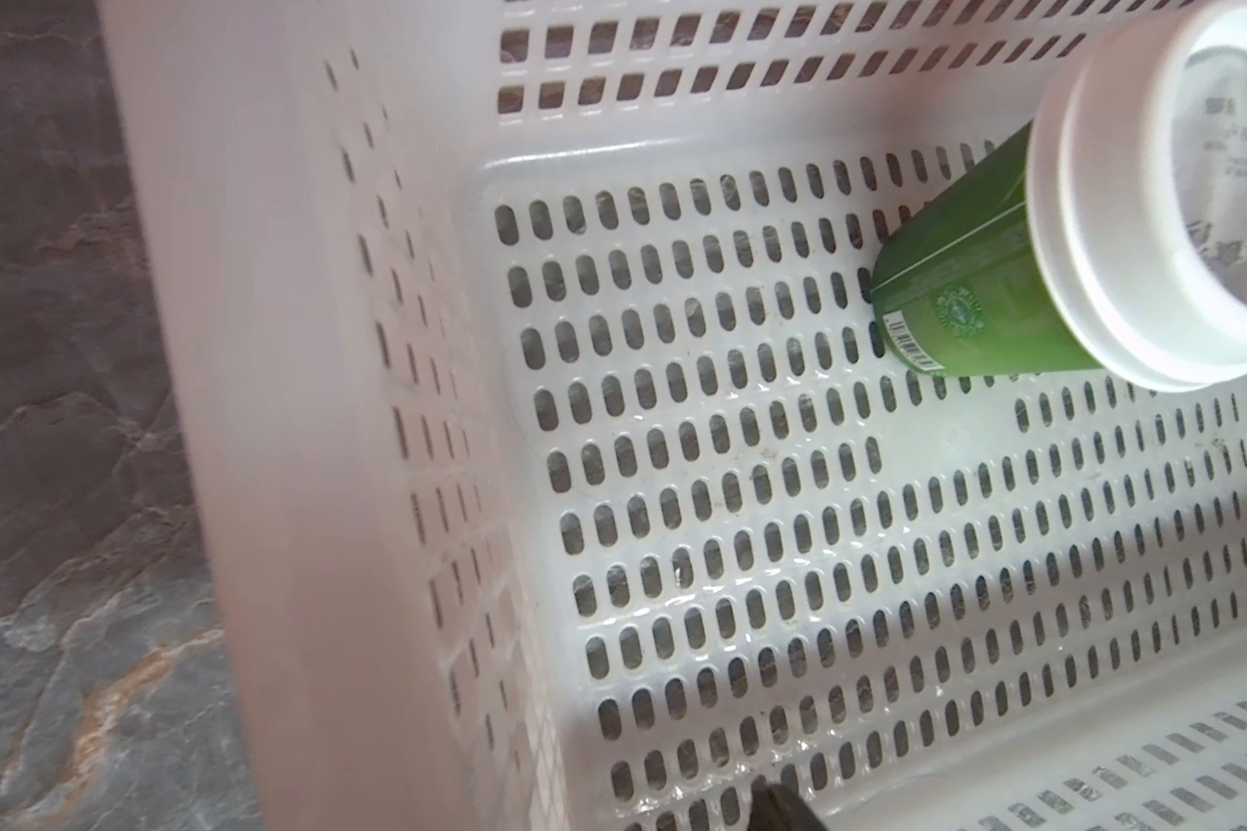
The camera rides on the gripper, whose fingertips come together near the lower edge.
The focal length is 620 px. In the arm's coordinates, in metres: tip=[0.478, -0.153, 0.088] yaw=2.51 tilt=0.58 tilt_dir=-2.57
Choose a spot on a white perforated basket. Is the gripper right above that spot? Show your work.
White perforated basket: pixel (626, 555)
Spot straight below the gripper: (514, 690)
Error right in the picture ≈ 0.031 m
Error up in the picture ≈ 0.032 m
Picture right, in the arm's axes = (cos(yaw), sin(yaw)) = (cos(2.51), sin(2.51)) = (-0.807, 0.590)
Picture up, in the arm's axes = (-sin(yaw), cos(yaw)) = (-0.590, -0.807)
Move = error right × picture right + error up × picture up = 0.031 × (-0.807, 0.590) + 0.032 × (-0.590, -0.807) = (-0.044, -0.008) m
Target = tip + move = (0.478, -0.153) + (-0.044, -0.008) = (0.434, -0.161) m
Distance to move = √((-0.044)² + (-0.008)²) = 0.045 m
Lined up (within 0.02 m)? 0.045 ≥ 0.02, so no
